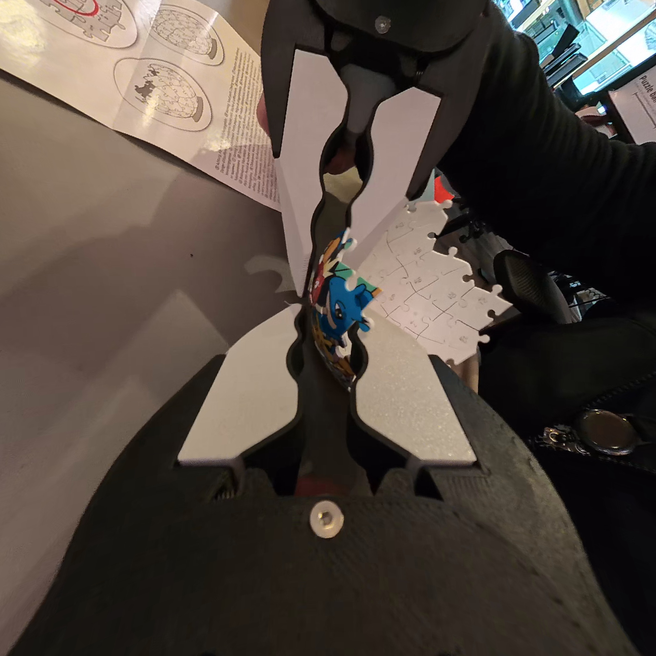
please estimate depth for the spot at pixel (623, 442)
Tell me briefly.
The depth is 18.2 cm.
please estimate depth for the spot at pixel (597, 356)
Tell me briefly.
The depth is 23.4 cm.
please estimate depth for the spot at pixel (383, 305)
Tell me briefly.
The depth is 20.5 cm.
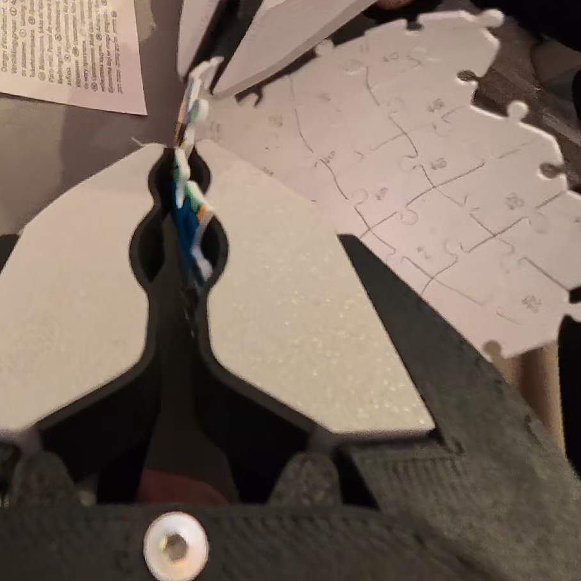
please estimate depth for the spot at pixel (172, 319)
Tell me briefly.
The depth is 16.7 cm.
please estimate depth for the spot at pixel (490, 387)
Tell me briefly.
The depth is 7.9 cm.
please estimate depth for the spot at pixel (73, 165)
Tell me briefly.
The depth is 15.1 cm.
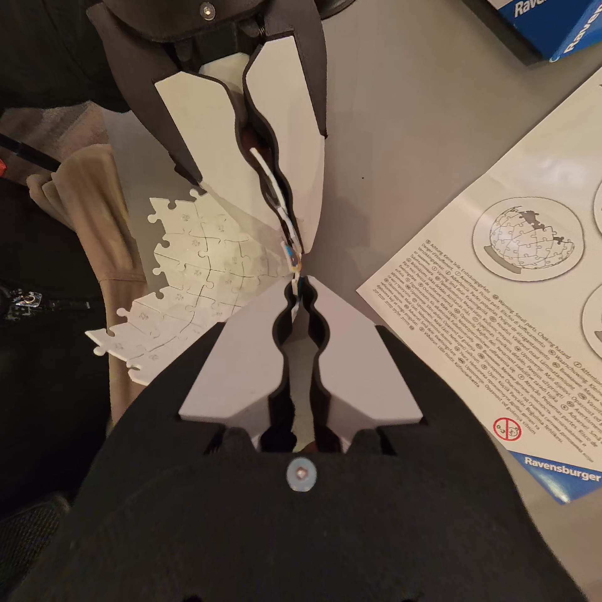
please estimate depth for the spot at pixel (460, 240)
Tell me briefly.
The depth is 15.3 cm.
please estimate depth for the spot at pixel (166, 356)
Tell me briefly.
The depth is 15.0 cm.
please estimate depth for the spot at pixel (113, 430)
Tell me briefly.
The depth is 6.1 cm.
